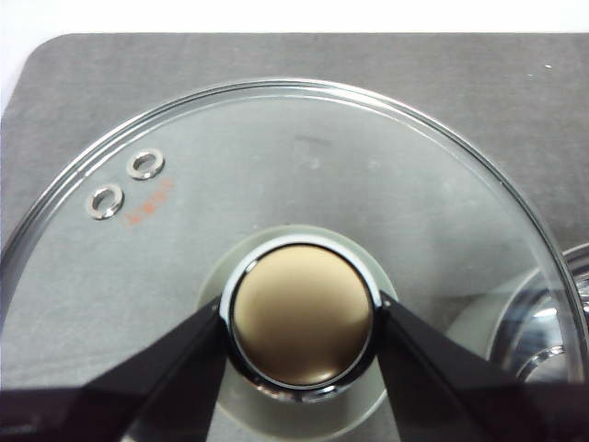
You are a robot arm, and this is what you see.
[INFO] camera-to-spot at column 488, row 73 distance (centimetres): 52.2
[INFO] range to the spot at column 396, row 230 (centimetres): 44.5
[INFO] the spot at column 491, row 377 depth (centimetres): 8.1
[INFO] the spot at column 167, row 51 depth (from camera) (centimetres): 57.2
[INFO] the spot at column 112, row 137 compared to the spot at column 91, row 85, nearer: spot at column 112, row 137
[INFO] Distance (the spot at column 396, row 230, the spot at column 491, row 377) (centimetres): 37.0
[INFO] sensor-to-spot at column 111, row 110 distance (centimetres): 52.6
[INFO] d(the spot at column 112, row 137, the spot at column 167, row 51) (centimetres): 45.9
